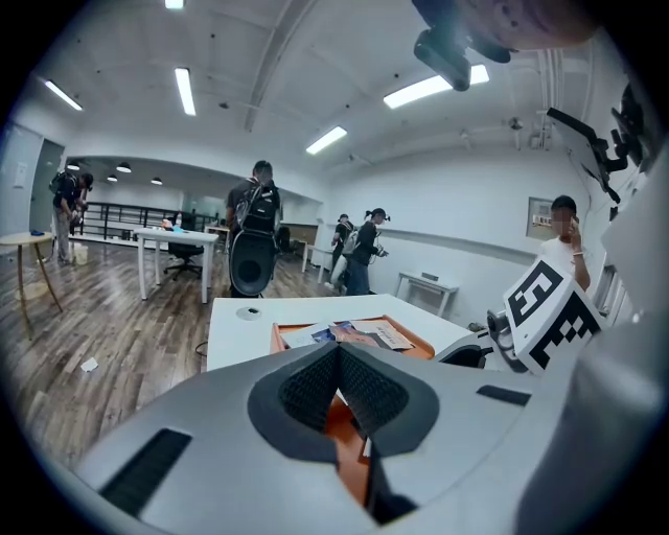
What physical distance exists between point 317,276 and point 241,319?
3613 mm

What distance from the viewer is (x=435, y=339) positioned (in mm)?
422

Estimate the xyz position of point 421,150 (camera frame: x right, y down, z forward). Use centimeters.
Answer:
(160.9, -218.2, 241.0)

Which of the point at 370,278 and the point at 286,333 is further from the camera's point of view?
the point at 370,278

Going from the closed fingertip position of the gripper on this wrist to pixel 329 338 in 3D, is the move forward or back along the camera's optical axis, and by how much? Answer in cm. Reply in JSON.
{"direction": "forward", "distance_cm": 9.7}

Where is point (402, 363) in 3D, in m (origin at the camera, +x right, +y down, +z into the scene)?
(0.032, 0.048, 0.067)

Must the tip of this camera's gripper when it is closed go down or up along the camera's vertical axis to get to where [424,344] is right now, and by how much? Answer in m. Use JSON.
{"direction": "down", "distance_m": 0.087}

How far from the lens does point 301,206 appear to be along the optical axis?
17.377 ft

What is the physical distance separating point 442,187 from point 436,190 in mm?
119

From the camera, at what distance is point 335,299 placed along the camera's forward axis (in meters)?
0.601

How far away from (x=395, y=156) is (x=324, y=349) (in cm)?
384.0

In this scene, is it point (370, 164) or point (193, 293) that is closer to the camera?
point (193, 293)

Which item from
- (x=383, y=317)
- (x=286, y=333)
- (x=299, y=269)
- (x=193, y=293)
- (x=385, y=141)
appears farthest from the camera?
(x=299, y=269)

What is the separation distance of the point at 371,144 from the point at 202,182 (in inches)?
172.76

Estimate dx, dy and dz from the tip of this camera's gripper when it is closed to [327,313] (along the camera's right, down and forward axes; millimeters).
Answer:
(-37, 95, 359)

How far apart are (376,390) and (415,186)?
329.4 cm

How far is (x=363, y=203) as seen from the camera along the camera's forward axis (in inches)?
142.85

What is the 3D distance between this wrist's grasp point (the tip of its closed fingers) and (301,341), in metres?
0.108

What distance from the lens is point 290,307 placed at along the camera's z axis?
1.483 feet

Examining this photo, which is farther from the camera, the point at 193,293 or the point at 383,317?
the point at 193,293

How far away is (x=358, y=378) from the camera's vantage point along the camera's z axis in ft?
0.258

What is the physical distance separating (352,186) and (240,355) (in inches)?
172.37

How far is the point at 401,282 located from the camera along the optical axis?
2.600 m

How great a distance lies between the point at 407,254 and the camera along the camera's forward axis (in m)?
2.756

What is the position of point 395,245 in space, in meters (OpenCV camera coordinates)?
(1.137, -0.398, 2.958)

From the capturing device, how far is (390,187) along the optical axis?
3.038 meters

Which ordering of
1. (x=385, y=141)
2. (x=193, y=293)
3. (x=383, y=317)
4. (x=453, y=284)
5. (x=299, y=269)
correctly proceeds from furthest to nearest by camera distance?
1. (x=299, y=269)
2. (x=385, y=141)
3. (x=453, y=284)
4. (x=193, y=293)
5. (x=383, y=317)
